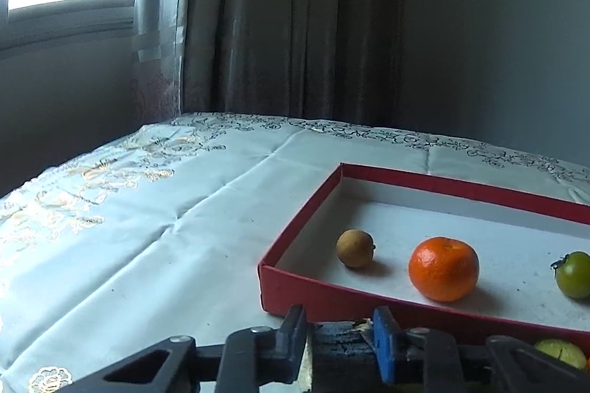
If the small tan round fruit at 356,244 were spun around to face directly toward the green tomato at 575,271, which side of the picture would it be facing, left or right?
right
If the arm picks up objects in order from the right of the image to the left, which does it grab first, the small tan round fruit at 356,244 or the green tomato at 575,271?
the green tomato
